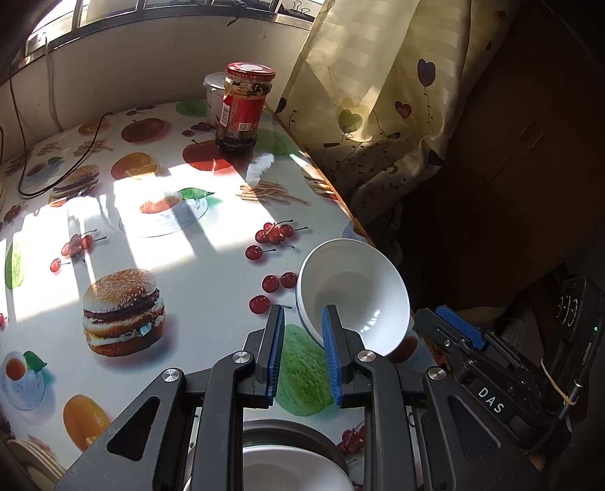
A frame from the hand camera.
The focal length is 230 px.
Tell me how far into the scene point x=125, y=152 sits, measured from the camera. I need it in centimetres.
25.3 cm
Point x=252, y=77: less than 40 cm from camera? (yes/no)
yes
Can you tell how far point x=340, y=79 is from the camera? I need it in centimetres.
35.0 cm
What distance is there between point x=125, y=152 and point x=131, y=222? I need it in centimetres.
14.8 cm
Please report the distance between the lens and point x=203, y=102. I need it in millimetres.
384 mm
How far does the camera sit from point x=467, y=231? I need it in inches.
27.8 in
